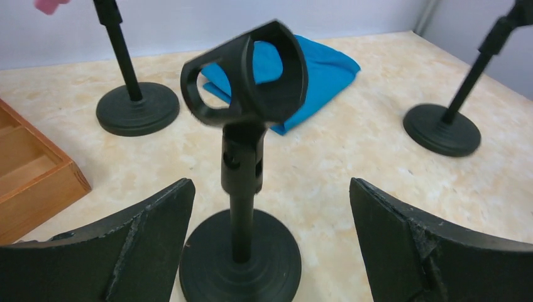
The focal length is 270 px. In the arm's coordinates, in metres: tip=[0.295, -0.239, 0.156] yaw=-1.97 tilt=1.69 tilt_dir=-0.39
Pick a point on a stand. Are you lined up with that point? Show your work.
Stand: at (137, 108)
Going straight down, the gripper lands at: (270, 186)
Gap right in the picture ≈ -0.176 m
Gap up in the picture ≈ 0.218 m
Picture right, in the arm's axes = (cos(yaw), sin(yaw)) = (cos(-1.97), sin(-1.97)) = (-0.389, -0.921)
Picture up, in the arm's axes = (-sin(yaw), cos(yaw)) = (0.921, -0.389)
Move = gap right · picture right + gap up · picture up = -0.176 · (-0.389, -0.921) + 0.218 · (0.921, -0.389) = (0.269, 0.077) m
Goal = tip + move = (0.295, -0.239) + (0.269, 0.077) = (0.564, -0.162) m
Distance to move = √(0.269² + 0.077²) = 0.280 m
Lined up (within 0.02 m)? 0.280 ≥ 0.02, so no
